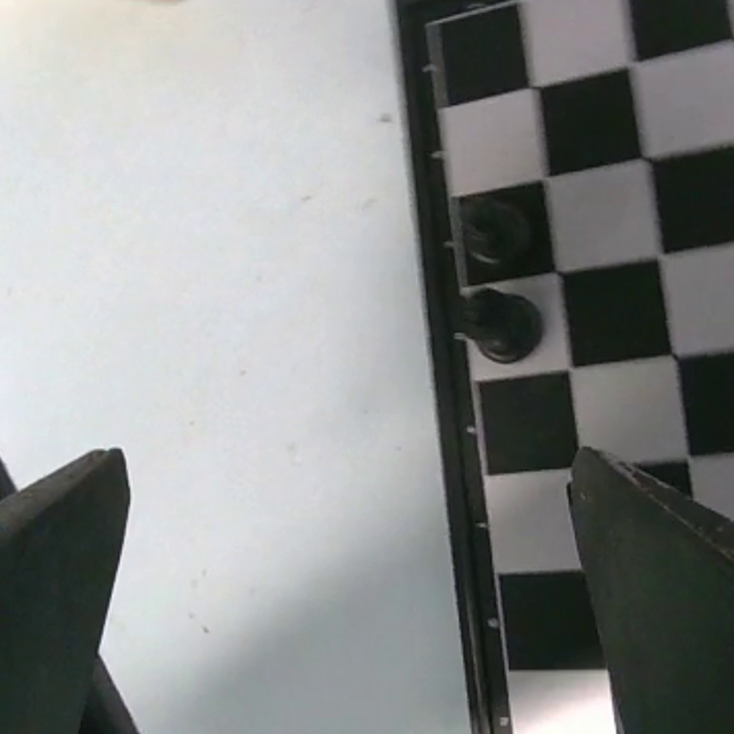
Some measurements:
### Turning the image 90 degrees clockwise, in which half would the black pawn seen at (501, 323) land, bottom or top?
bottom

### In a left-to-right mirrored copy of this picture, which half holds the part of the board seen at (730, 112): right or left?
left

